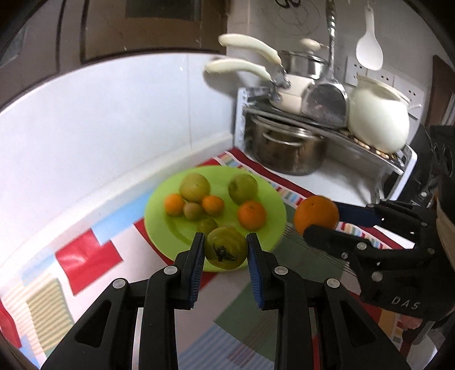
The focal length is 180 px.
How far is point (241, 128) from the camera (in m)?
0.406
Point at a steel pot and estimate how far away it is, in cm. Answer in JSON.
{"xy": [288, 149], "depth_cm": 33.9}
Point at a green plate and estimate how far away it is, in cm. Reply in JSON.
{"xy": [171, 234], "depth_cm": 23.4}
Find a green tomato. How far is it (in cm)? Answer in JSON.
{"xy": [226, 247], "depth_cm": 10.6}
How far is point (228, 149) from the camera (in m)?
0.419
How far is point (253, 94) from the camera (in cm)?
37.2
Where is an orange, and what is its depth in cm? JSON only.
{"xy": [316, 210], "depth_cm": 12.9}
